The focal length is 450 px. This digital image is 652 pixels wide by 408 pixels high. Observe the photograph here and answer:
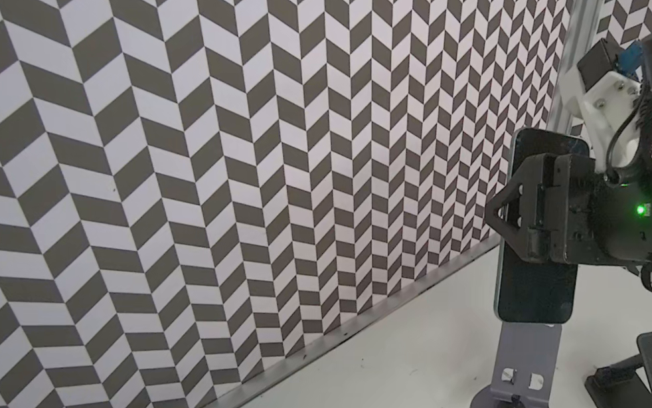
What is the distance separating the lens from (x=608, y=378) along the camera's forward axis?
0.427 metres

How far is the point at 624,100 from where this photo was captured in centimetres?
25.5

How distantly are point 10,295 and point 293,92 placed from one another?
9.20 inches

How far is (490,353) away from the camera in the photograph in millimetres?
502

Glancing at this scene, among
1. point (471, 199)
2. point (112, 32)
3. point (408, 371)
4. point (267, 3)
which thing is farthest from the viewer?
point (471, 199)

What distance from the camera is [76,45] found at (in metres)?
0.336

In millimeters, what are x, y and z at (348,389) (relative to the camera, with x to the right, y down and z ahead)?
(26, 187, 486)

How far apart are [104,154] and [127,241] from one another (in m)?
0.066

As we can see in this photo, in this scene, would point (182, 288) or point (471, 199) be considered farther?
point (471, 199)

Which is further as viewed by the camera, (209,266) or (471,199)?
(471,199)

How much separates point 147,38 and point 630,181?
0.323 m

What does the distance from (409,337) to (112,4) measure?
398 mm

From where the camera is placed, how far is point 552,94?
26.51 inches

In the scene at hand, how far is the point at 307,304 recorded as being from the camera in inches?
21.31

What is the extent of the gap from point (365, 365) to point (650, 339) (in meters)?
0.305

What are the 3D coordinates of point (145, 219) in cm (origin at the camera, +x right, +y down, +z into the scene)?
(-12.8, 1.4, 40.2)

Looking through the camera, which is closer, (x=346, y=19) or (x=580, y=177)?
(x=580, y=177)

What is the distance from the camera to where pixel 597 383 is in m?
0.435

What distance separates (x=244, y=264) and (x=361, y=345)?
0.164m

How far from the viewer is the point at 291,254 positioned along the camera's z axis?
0.501m

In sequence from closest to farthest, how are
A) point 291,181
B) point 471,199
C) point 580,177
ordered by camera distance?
point 580,177, point 291,181, point 471,199

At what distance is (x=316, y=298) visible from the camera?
1.794 feet

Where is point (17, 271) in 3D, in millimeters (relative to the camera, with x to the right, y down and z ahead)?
(-189, 44, 371)
